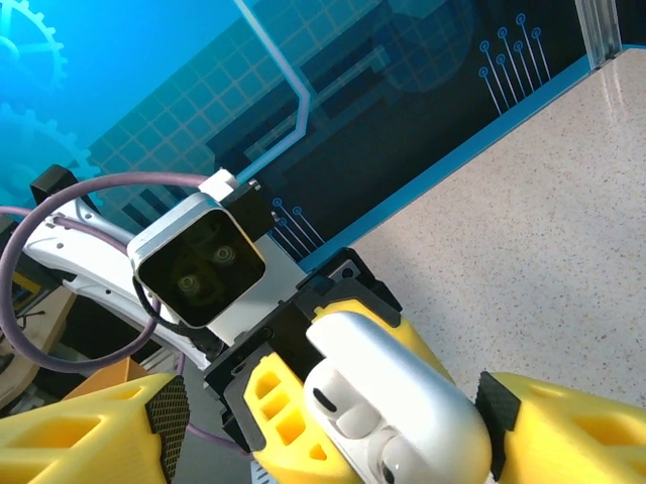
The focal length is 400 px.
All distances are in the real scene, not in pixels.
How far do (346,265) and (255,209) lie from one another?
5.5cm

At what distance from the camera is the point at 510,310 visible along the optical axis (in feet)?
1.546

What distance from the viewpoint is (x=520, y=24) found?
69.0 centimetres

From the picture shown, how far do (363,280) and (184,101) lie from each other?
1.833 feet

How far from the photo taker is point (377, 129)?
73.0 centimetres

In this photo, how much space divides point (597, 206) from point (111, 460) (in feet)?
1.919

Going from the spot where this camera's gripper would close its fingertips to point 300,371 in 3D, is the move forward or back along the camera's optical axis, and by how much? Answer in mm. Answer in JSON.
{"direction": "forward", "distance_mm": 78}

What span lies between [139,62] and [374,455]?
26.17 inches

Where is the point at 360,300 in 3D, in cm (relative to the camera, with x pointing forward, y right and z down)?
(15.8, 1.4, 2.2)

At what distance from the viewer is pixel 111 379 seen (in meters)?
0.557

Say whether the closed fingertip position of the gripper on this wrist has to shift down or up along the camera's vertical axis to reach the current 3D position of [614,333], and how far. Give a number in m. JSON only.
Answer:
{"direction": "down", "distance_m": 0.053}

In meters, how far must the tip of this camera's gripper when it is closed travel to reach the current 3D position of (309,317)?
0.070

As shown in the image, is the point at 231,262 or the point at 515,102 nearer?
the point at 231,262

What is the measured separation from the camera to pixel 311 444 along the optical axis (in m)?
0.120

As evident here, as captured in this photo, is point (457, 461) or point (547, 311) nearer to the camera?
point (457, 461)

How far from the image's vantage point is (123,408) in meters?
0.071

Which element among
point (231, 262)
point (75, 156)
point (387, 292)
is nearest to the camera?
point (231, 262)

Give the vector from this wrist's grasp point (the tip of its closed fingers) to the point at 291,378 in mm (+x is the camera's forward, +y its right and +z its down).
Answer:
(51, -14, 14)

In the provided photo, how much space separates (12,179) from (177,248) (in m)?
0.671

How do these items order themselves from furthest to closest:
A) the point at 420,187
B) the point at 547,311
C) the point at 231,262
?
the point at 420,187 → the point at 547,311 → the point at 231,262

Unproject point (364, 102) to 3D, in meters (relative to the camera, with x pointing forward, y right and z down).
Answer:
(0.700, 0.072, -0.255)

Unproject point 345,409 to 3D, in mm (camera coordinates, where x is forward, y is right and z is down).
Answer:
(108, 6, 45)

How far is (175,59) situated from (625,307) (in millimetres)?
673

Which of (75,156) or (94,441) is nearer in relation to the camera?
(94,441)

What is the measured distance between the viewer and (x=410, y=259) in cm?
62.9

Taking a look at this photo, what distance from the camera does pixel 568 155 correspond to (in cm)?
58.3

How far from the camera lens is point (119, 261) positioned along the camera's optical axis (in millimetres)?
343
